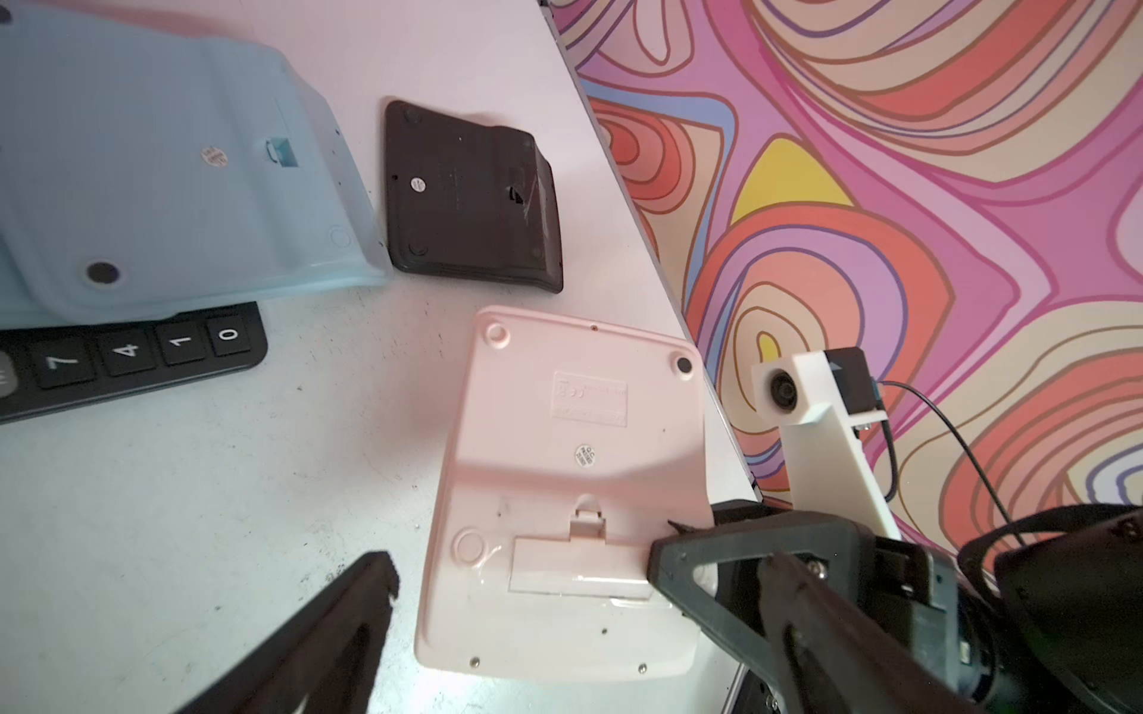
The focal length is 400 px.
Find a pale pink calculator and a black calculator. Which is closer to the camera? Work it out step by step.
Pale pink calculator: pixel (570, 469), depth ~ 15.6 cm
Black calculator: pixel (471, 197), depth ~ 29.2 cm
Comparison: 15.6 < 29.2
Answer: pale pink calculator
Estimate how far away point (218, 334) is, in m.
0.189
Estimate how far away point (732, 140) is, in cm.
42.2
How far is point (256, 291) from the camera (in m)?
0.180
